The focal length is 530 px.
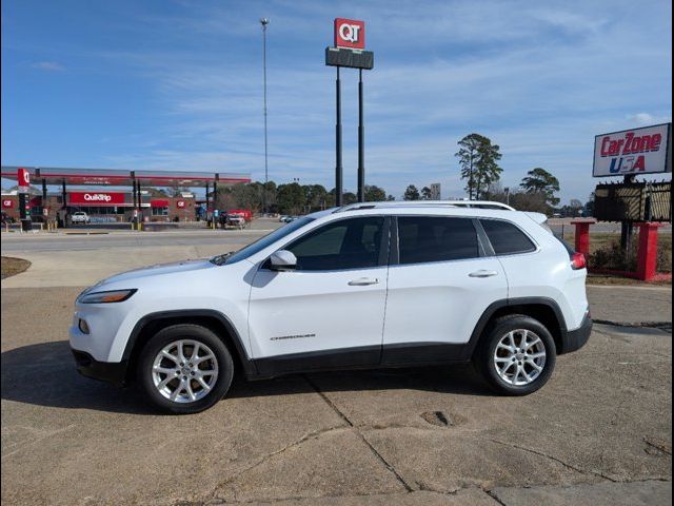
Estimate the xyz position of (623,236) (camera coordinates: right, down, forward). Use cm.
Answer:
(724, -41, 1347)

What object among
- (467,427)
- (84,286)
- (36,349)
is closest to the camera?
(467,427)

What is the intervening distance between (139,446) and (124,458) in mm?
175

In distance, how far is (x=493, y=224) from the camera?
5031mm

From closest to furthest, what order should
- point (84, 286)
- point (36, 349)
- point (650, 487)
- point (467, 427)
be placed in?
point (650, 487) → point (467, 427) → point (36, 349) → point (84, 286)

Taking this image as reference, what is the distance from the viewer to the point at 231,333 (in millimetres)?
4348

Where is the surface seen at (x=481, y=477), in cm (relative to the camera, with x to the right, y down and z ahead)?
(92, 143, 340)

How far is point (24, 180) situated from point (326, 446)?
38.5 meters

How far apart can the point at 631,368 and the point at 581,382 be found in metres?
0.83

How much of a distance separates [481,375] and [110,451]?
10.2 feet

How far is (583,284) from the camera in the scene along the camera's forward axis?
5207 millimetres

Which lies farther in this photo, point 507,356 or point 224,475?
point 507,356

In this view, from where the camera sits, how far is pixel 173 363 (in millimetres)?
4355

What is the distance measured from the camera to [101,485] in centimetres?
326

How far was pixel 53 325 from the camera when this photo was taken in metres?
7.38

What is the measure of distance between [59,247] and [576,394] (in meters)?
25.5

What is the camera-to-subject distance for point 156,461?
357cm

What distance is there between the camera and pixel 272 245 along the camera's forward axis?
182 inches

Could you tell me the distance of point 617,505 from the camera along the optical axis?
311 cm

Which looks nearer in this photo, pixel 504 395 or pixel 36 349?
pixel 504 395

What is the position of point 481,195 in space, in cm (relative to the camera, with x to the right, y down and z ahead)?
(1165, -462, 4297)

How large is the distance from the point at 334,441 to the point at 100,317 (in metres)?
2.09

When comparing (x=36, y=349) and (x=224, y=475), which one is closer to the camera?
(x=224, y=475)
